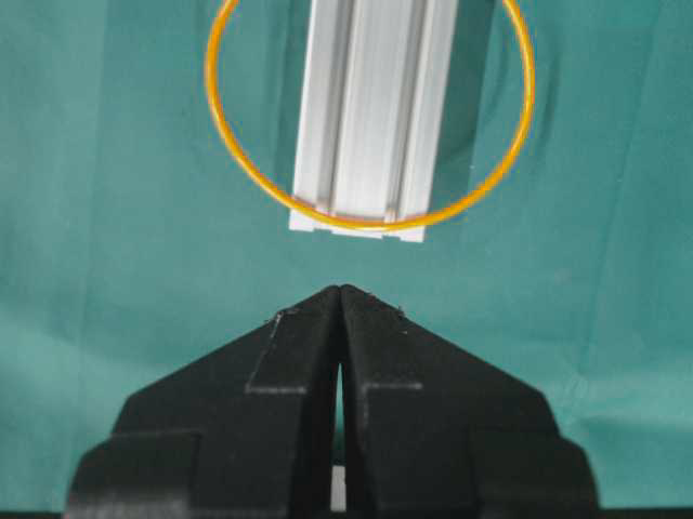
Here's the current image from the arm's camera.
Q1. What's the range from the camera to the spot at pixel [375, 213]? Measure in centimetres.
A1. 31.6 centimetres

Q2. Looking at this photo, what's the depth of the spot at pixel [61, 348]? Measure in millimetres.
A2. 354 millimetres

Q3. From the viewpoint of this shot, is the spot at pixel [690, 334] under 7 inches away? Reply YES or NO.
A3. NO

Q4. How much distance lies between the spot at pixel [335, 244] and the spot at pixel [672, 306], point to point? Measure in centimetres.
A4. 18.1 centimetres

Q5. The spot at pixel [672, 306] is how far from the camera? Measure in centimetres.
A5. 36.8 centimetres

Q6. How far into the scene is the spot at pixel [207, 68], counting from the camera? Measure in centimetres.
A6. 29.7 centimetres

